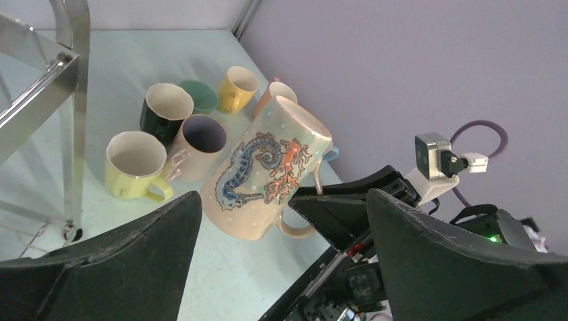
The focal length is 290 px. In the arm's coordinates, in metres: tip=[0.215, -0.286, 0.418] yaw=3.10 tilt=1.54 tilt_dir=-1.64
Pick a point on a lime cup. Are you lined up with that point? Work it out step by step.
Lime cup: at (136, 164)
Going straight down, the gripper lands at: (136, 315)
Error right in the picture: about -0.072 m
Error up in the picture: about 0.205 m
Picture right, in the arm's axes = (cos(yaw), sin(yaw)) = (cos(3.10), sin(3.10)) = (-0.999, 0.042)
Picture up, in the arm's axes = (-sin(yaw), cos(yaw)) = (-0.042, -0.999)
Move = error right * picture right + error up * picture up = -0.072 * (-0.999, 0.042) + 0.205 * (-0.042, -0.999) = (0.063, -0.208) m
Goal = tip + move = (0.215, -0.286) + (0.063, -0.208) = (0.278, -0.494) m
Distance to move = sqrt(0.063^2 + (-0.208)^2) = 0.217 m
Lined up (within 0.02 m)? 0.217 >= 0.02, so no
